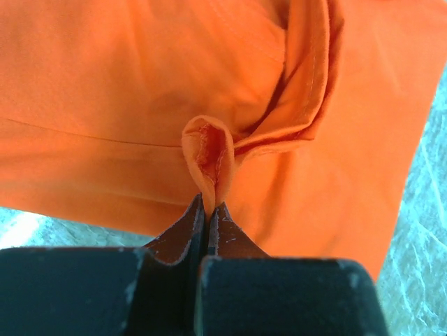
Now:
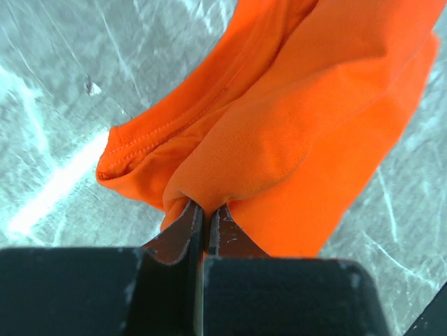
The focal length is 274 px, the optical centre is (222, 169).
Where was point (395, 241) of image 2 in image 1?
[443, 226]
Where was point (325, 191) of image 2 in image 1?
[392, 186]
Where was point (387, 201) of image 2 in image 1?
[434, 187]
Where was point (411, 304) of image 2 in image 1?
out of view
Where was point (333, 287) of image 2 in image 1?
on the gripper
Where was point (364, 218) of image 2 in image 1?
[416, 208]
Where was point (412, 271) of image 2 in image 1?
out of view
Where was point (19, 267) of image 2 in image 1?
on the gripper
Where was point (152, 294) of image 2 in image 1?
on the gripper
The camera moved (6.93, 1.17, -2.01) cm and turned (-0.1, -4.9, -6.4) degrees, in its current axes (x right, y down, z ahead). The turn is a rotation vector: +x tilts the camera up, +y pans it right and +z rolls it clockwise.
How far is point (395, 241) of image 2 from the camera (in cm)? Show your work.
Match in image 1: (443, 226)
Lens distortion: small
Without the rotation = (443, 226) rotated by (0.1, 4.9, 6.4) degrees = (476, 257)
Disparity in x = 476 - 395 = 81 px
Pixels from centre = 476 - 222 = 254 px
Depth = (focal length * move right - pixels from centre * move ahead) / disparity = (274 * 6.93 - 254 * (-2.01)) / 81 = (1898.82 - (-510.54)) / 81 = 2409.36 / 81 = 29.7 cm
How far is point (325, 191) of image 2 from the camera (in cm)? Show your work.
Match in image 1: (392, 186)
Lens distortion: small
Without the rotation = (392, 186) rotated by (0.1, 4.9, 6.4) degrees = (423, 208)
Disparity in x = 423 - 325 = 98 px
Pixels from centre = 423 - 222 = 201 px
Depth = (focal length * move right - pixels from centre * move ahead) / disparity = (274 * 6.93 - 201 * (-2.01)) / 98 = (1898.82 - (-404.01)) / 98 = 2302.83 / 98 = 23.5 cm
